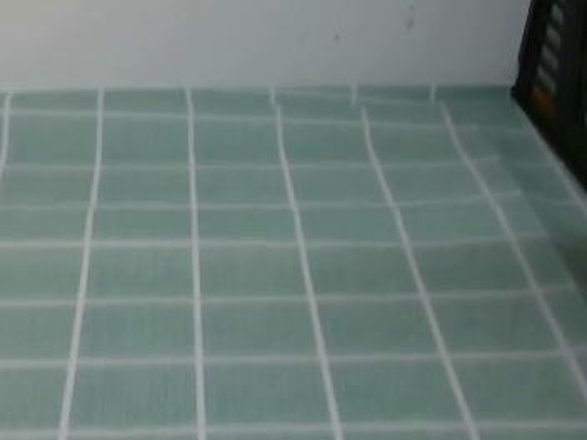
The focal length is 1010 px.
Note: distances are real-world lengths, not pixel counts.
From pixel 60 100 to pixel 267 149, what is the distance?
122mm

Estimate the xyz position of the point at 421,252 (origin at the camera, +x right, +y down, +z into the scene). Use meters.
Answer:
(0.059, 0.015, 0.467)

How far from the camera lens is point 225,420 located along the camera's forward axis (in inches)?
14.43

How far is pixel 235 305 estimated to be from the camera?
426mm

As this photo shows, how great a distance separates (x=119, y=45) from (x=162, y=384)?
252 millimetres

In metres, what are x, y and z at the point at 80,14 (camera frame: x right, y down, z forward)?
(-0.115, -0.112, 0.557)

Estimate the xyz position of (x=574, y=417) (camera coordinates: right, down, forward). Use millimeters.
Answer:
(103, 73, 374)

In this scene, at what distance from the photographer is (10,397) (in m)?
0.373

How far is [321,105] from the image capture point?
1.943 feet

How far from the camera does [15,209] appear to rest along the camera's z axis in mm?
487

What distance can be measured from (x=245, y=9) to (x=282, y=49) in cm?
3.3

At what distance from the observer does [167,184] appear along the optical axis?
51.3 cm

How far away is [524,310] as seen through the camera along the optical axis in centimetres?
43.0

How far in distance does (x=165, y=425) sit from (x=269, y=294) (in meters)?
0.091

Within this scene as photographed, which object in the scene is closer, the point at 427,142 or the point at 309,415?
the point at 309,415

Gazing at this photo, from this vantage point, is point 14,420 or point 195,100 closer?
point 14,420

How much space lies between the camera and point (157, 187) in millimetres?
510

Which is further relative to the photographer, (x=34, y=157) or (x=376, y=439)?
(x=34, y=157)

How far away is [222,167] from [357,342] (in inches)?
6.20

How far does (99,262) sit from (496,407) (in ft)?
0.608

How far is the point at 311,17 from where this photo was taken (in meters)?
0.582
